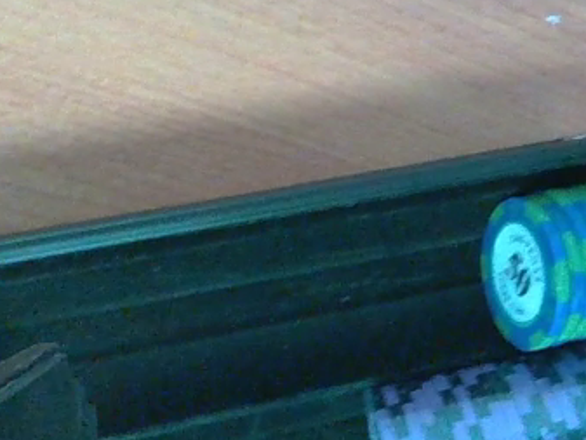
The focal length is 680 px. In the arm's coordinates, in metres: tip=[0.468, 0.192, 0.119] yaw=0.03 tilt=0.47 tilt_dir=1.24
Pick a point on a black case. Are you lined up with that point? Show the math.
Black case: pixel (226, 331)
Where the gripper would land: (343, 257)
Gap right in the image ≈ -0.033 m
Gap up in the image ≈ -0.020 m
Image right, in the arm's axes = (cos(yaw), sin(yaw)) = (cos(0.03), sin(0.03)) = (1.000, 0.030)
Image up, in the arm's axes = (-sin(yaw), cos(yaw)) = (-0.030, 1.000)
Move = gap right × image right + gap up × image up = -0.033 × (1.000, 0.030) + (-0.020) × (-0.030, 1.000) = (-0.032, -0.021) m
Goal = tip + move = (0.468, 0.192) + (-0.032, -0.021) = (0.436, 0.171) m
Length of the move = √((-0.032)² + (-0.021)²) = 0.038 m
Lined up (within 0.02 m)? 0.038 ≥ 0.02, so no
